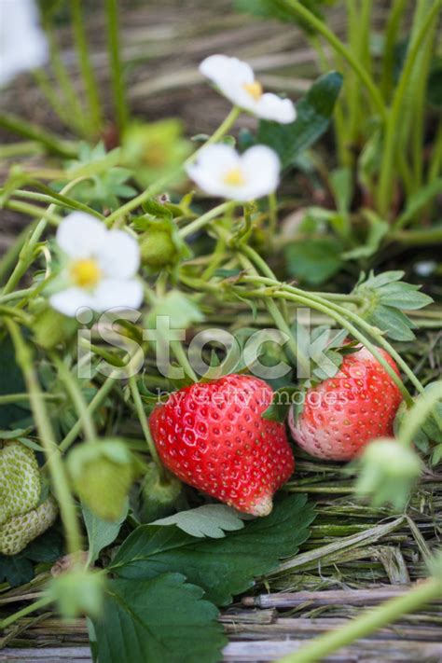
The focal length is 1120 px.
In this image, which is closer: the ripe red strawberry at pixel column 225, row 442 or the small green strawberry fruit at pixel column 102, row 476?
the small green strawberry fruit
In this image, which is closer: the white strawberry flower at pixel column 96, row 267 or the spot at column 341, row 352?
the white strawberry flower at pixel column 96, row 267
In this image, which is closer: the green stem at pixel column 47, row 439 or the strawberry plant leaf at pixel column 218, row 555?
the green stem
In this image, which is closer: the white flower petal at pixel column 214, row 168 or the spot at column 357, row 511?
the white flower petal at pixel column 214, row 168
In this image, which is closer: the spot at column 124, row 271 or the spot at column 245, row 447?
the spot at column 124, row 271
